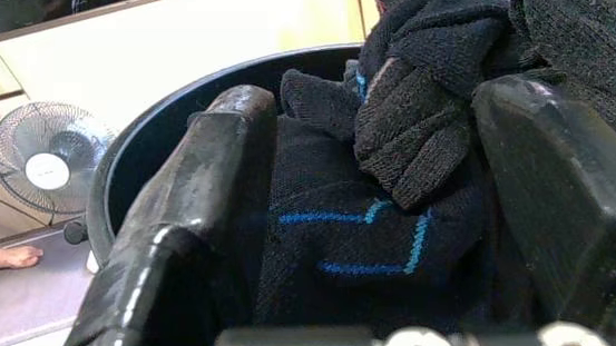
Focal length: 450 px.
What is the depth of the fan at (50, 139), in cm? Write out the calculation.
Physical span ≈ 23.9 cm
Edges: (26, 203), (65, 104)
Span in pixels = √((65 − 26)² + (203 − 104)²) = 106 px
Distance from the camera = focal length × physical span / span in pixels = 450 × 23.9 / 106 = 101.5 cm
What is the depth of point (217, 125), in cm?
7.3
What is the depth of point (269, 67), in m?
0.334
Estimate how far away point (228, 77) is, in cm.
33.7
